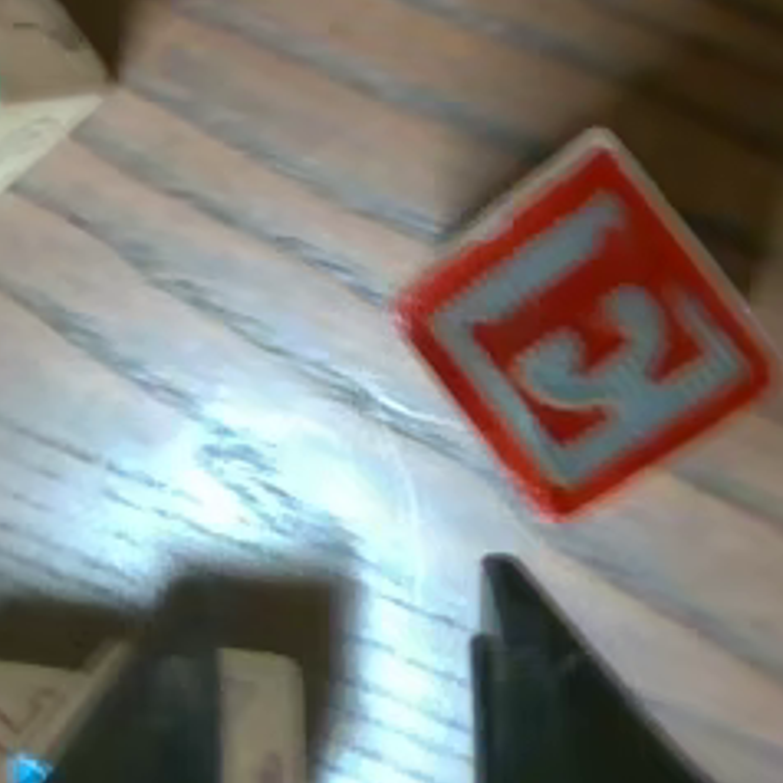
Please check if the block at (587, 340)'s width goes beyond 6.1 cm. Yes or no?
No
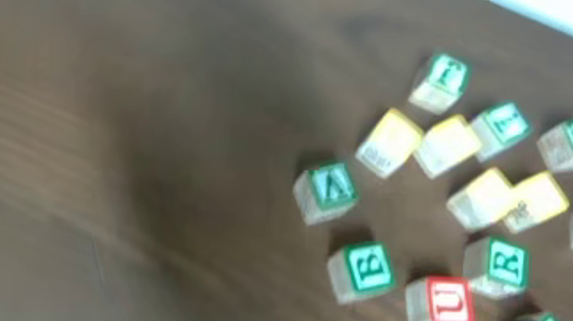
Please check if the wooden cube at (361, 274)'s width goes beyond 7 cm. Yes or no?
No
